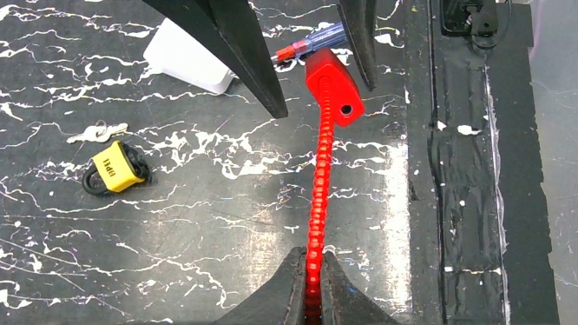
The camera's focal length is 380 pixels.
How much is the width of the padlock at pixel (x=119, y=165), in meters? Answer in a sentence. Measured across, the padlock at pixel (x=119, y=165) comes to 0.048m.
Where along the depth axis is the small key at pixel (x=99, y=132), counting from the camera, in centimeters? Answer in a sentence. The small key at pixel (x=99, y=132) has a depth from the camera of 44.4cm.
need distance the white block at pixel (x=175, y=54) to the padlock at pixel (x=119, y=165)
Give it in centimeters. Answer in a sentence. The distance of the white block at pixel (x=175, y=54) from the padlock at pixel (x=119, y=165) is about 15.1cm.
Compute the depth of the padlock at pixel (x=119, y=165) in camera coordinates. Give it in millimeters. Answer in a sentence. The padlock at pixel (x=119, y=165) lies at roughly 407mm from the camera.
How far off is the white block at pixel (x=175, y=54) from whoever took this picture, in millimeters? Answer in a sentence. From the lens, the white block at pixel (x=175, y=54) is about 446mm away.
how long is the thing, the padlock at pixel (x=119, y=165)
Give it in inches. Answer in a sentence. The longest measurement of the padlock at pixel (x=119, y=165) is around 2.9in.
